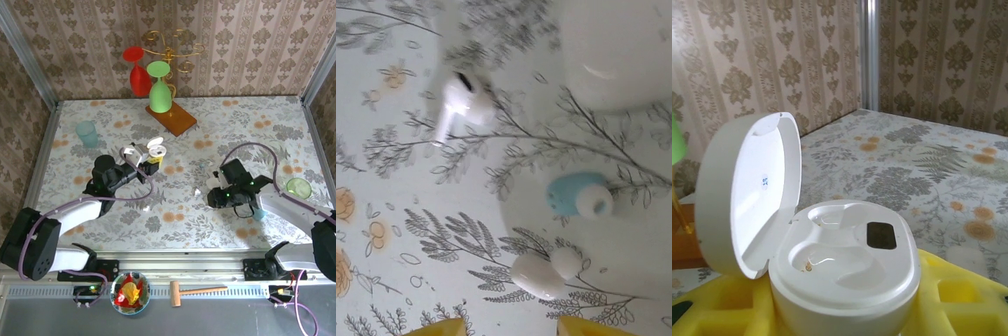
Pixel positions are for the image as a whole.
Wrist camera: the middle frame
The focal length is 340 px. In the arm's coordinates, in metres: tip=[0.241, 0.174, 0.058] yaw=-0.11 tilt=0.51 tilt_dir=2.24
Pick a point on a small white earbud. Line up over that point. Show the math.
Small white earbud: at (544, 273)
Going straight down, the gripper lands at: (546, 291)
Error right in the picture ≈ -0.001 m
Error up in the picture ≈ 0.006 m
Picture right, in the arm's axes = (cos(yaw), sin(yaw)) = (cos(-0.11), sin(-0.11)) = (0.994, -0.110)
Picture up, in the arm's axes = (-sin(yaw), cos(yaw)) = (0.110, 0.994)
Move = error right × picture right + error up × picture up = -0.001 × (0.994, -0.110) + 0.006 × (0.110, 0.994) = (0.000, 0.006) m
New position = tip + move = (0.241, 0.174) + (0.000, 0.006) = (0.241, 0.180) m
Distance to move = √(0.000² + 0.006²) = 0.006 m
Already lined up (within 0.02 m)? 0.006 < 0.02, so yes
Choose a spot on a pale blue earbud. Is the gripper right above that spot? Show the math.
Pale blue earbud: at (579, 195)
Going straight down, the gripper lands at: (546, 291)
Error right in the picture ≈ 0.013 m
Error up in the picture ≈ 0.036 m
Picture right, in the arm's axes = (cos(yaw), sin(yaw)) = (cos(-0.11), sin(-0.11)) = (0.994, -0.110)
Picture up, in the arm's axes = (-sin(yaw), cos(yaw)) = (0.110, 0.994)
Move = error right × picture right + error up × picture up = 0.013 × (0.994, -0.110) + 0.036 × (0.110, 0.994) = (0.017, 0.034) m
New position = tip + move = (0.241, 0.174) + (0.017, 0.034) = (0.258, 0.208) m
Distance to move = √(0.017² + 0.034²) = 0.038 m
Lined up (within 0.02 m)? 0.038 ≥ 0.02, so no
